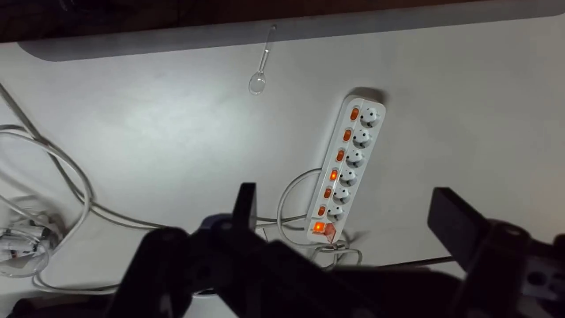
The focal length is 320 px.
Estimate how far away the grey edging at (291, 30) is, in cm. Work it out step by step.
Actual size ≈ 3.4 cm
Opposite edges: (290, 18), (292, 39)
Size in the image = √((292 - 290)² + (39 - 18)²) = 21 px
Distance from the camera = focal length × actual size / size in the image = 320 × 3.4 / 21 = 51.8 cm
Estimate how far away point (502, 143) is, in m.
0.707
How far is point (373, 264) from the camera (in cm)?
82.4
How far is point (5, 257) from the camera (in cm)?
61.4
